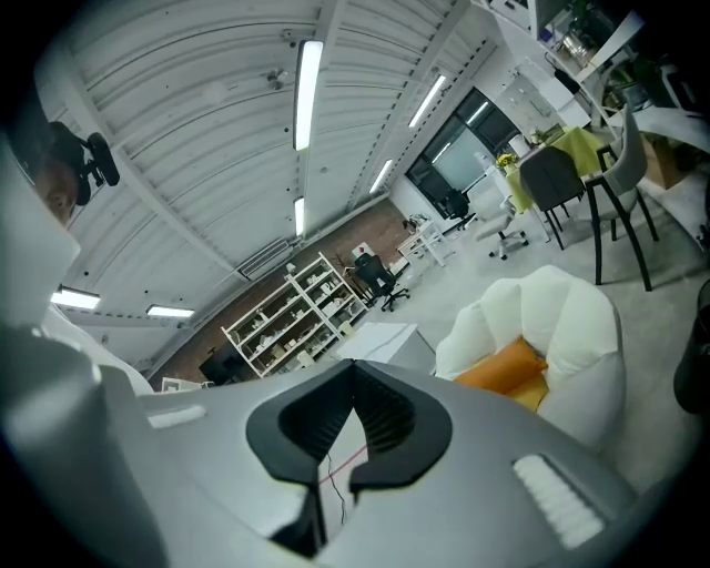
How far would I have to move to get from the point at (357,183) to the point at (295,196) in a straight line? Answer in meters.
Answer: 1.910 meters
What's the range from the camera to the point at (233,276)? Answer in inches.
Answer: About 132.2 inches from the camera.
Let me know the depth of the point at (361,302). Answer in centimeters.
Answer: It's roughly 416.1 centimeters from the lens.
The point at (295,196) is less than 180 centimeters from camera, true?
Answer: no
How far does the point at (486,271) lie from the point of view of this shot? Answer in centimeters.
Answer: Around 164.4 centimeters.
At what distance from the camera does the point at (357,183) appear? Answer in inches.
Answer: Somewhere near 160.0 inches.
